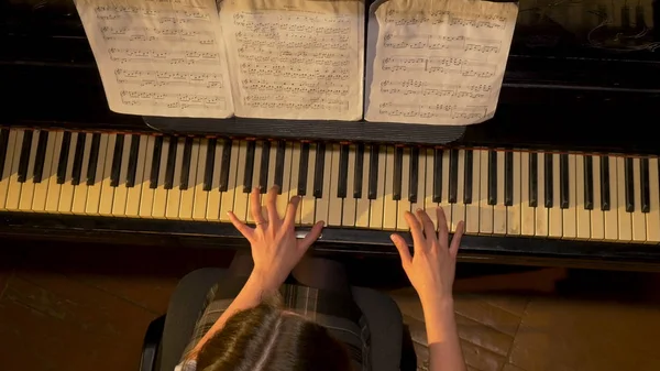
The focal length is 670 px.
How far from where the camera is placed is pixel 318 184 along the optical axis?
5.18 feet

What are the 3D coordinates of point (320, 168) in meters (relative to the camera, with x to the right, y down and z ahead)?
(-0.02, -0.04, 1.59)

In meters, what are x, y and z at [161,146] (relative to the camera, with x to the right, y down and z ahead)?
(-0.41, -0.09, 1.61)

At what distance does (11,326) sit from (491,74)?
5.85 feet

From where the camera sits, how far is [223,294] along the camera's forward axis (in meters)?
1.60

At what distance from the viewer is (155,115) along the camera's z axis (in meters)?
1.44

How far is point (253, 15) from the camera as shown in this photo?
4.07 feet

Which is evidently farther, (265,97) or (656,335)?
(656,335)

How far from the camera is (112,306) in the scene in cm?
223

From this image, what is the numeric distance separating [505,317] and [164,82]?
137 centimetres

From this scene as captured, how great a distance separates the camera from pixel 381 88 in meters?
1.36

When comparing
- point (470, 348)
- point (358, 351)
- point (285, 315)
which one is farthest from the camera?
point (470, 348)

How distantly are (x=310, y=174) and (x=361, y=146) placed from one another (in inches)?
5.4

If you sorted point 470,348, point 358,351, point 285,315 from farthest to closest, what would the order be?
point 470,348, point 358,351, point 285,315

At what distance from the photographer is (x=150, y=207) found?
5.19 ft

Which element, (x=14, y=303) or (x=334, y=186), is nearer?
(x=334, y=186)

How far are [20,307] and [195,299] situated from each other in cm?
91

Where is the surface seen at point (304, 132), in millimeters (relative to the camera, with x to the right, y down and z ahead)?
(-58, -118, 1484)

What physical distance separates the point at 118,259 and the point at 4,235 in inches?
25.1

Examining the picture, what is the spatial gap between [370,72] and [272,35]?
0.68 ft

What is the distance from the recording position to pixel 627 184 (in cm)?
156

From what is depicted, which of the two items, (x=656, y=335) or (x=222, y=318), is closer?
(x=222, y=318)

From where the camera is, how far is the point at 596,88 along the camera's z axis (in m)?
1.44
